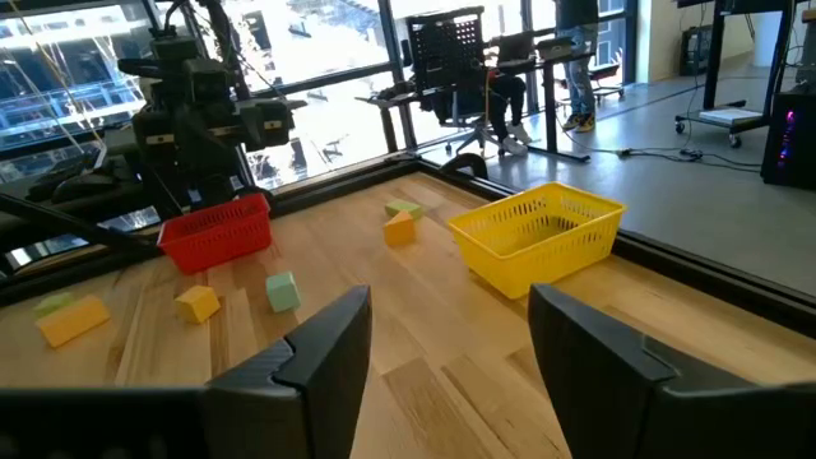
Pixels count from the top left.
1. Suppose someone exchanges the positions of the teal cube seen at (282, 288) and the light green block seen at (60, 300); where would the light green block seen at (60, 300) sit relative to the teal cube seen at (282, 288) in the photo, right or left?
right
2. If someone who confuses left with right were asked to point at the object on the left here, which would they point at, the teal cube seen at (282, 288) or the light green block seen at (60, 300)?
the teal cube
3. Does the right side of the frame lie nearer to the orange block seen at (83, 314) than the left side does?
no
